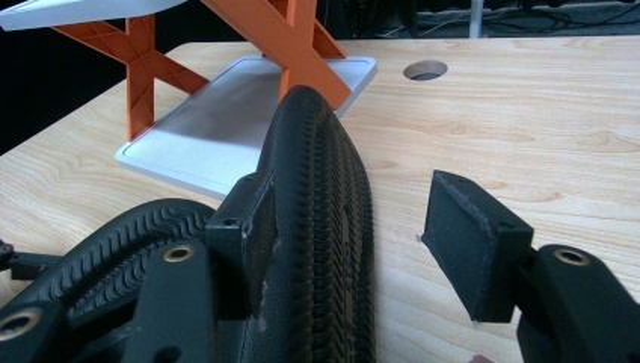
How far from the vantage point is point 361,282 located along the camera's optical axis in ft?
0.597

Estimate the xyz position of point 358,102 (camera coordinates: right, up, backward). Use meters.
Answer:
(0.044, 0.089, -0.372)

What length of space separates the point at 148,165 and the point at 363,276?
0.284m

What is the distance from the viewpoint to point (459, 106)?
32.1cm

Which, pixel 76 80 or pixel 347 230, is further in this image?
pixel 76 80

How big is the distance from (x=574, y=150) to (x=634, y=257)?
95 mm

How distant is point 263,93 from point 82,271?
0.296 metres

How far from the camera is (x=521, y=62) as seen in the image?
350 millimetres

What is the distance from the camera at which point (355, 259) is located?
0.180 m

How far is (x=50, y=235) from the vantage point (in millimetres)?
323

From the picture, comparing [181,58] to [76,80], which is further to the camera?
[76,80]

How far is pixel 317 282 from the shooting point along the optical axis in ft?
0.441

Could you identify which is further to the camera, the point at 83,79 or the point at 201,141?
the point at 83,79

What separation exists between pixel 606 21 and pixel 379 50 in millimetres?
1760

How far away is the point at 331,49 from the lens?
0.434 meters

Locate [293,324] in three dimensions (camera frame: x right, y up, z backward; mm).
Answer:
(-9, -50, -114)

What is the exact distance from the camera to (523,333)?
7.0 centimetres
